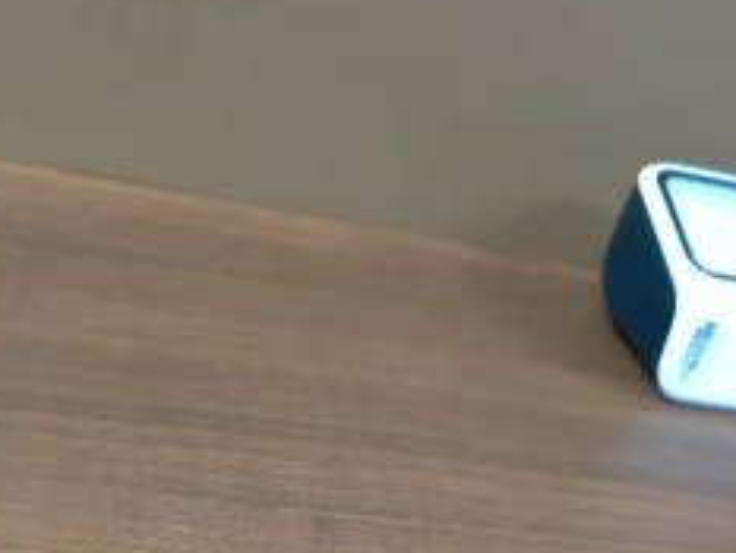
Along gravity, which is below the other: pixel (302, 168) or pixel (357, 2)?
Pixel (302, 168)
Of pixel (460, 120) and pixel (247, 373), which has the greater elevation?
Pixel (460, 120)
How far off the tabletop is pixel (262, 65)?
About 8.4 cm
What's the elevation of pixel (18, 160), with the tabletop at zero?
About 0.0 cm
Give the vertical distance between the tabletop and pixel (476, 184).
About 3.8 cm
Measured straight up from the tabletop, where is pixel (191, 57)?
About 8.1 cm
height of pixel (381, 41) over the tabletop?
About 11.1 cm
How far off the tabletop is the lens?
About 24.9 cm
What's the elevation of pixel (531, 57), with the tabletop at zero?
About 11.9 cm
